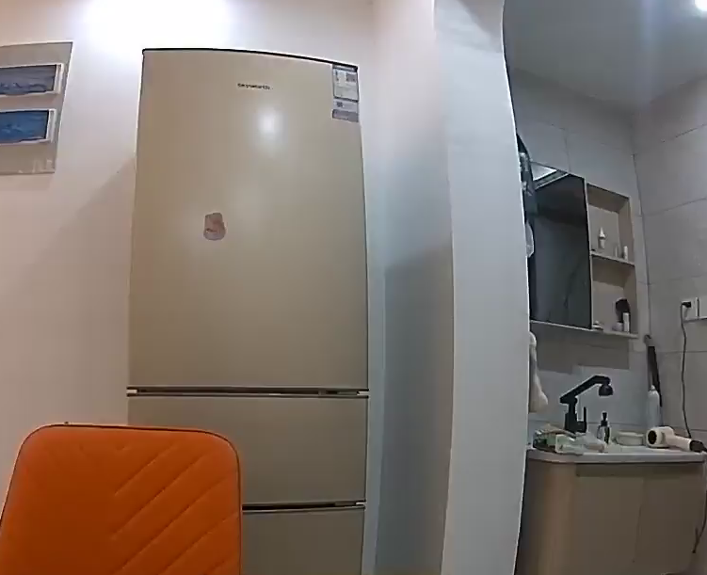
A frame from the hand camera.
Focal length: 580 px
1. Please report the distance between the lens and the surface at (543,425). Use meters. Just the number.
1.99
2. Range to the surface at (363,311)? Use meters. Just the number.
1.31
3. Estimate the camera's range to the surface at (438,339). Use meters. Just the number.
1.55
4. Are the camera and the surface at (577,7) separated by more than 4.6m? Reply YES or NO.
NO.
5. What distance is the surface at (142,307) from the camera at? Use meters. Just the number.
1.15
